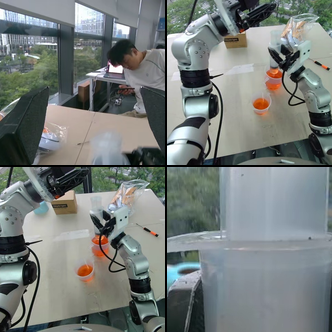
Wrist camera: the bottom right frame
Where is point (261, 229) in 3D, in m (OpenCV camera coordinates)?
(0.003, -0.005, 0.079)

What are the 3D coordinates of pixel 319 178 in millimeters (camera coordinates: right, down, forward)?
(16, -17, 80)

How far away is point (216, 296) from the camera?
0.263 ft

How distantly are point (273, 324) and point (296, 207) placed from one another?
0.094ft

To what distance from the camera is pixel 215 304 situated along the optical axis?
8.1 centimetres

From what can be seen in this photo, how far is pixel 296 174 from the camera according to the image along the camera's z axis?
0.258 ft

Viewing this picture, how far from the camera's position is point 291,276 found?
0.256 ft

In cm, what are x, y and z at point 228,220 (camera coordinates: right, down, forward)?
(-0.5, -0.7, 8.0)

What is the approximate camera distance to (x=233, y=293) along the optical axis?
79 millimetres

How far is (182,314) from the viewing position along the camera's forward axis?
69 millimetres

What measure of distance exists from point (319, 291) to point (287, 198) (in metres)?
0.024

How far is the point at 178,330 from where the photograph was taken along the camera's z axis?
6.5 centimetres

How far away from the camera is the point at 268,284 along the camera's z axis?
0.078 meters

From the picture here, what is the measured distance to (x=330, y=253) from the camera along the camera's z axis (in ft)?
0.266
